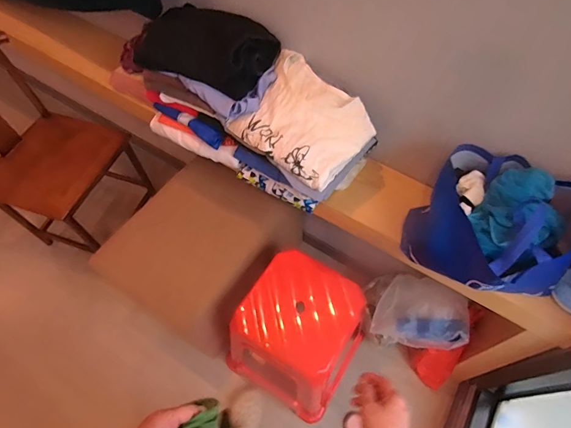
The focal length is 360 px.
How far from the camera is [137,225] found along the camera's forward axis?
1.107 metres

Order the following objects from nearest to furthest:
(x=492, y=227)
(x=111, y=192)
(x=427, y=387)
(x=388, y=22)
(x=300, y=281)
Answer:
(x=492, y=227), (x=388, y=22), (x=300, y=281), (x=427, y=387), (x=111, y=192)

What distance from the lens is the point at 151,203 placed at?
109.4 cm

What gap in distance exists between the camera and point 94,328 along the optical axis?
119.0 centimetres

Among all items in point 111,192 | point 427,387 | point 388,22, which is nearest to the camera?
point 388,22

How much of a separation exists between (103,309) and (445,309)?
1.029 meters

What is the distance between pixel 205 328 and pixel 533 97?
106.9 centimetres

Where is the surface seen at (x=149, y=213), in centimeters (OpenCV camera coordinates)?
(-39.6, -0.1, 110.2)

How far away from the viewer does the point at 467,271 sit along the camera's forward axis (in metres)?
0.640

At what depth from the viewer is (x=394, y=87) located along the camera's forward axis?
2.640 ft

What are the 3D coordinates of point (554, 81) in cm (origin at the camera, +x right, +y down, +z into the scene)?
(48.0, -23.6, 62.1)

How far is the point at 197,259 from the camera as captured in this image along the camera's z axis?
3.861ft

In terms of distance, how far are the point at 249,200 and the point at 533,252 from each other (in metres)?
0.814

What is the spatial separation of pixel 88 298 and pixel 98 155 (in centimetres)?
44.6

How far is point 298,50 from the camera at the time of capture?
30.95 inches

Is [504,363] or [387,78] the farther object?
[504,363]

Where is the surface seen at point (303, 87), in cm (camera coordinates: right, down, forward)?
(4.0, -26.3, 75.8)

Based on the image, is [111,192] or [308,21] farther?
[111,192]

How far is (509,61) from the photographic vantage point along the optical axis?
2.200ft

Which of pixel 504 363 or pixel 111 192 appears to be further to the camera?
pixel 111 192

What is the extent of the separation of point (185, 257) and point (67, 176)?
42.3 centimetres

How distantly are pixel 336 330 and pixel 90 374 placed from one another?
840mm

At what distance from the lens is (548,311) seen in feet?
2.323
